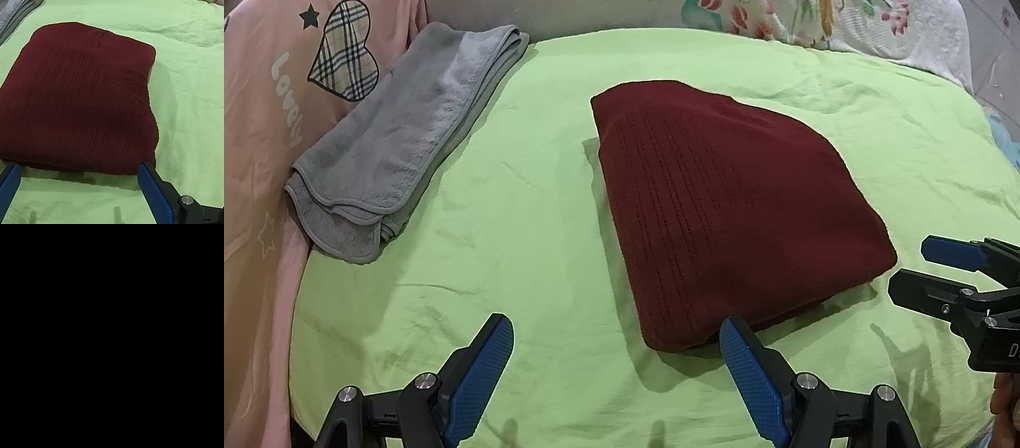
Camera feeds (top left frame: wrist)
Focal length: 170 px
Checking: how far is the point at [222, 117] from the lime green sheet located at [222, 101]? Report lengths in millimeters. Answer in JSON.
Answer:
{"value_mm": 31}
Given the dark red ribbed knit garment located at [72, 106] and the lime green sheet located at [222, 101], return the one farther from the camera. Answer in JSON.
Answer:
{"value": "lime green sheet"}
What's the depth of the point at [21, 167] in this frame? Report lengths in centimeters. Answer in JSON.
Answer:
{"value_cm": 20.5}
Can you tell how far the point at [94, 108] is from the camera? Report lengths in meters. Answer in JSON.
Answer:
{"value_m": 0.190}
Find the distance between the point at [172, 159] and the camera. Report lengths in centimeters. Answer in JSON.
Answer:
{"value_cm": 20.1}
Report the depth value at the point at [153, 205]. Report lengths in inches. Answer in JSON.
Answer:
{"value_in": 3.6}
